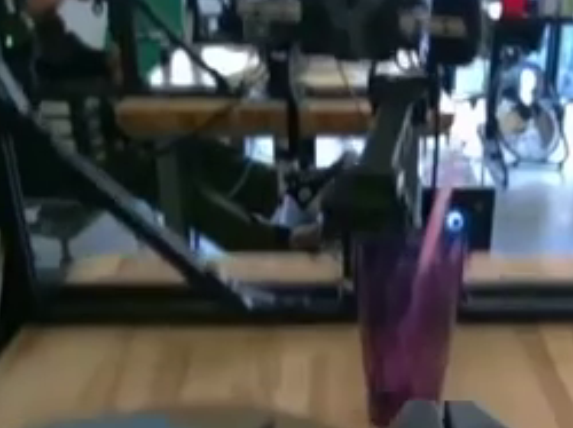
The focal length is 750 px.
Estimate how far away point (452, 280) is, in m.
0.572
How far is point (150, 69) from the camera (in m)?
1.805
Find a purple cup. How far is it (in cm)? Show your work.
Location: (406, 303)
Opposite edges: (360, 329), (452, 329)
Apparent span = 452 − 360 = 92 px
Physical span ≈ 7.2 cm
Distance = focal length × physical span ÷ apparent span = 750 × 7.2 ÷ 92 = 58.7 cm
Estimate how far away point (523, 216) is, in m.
3.427
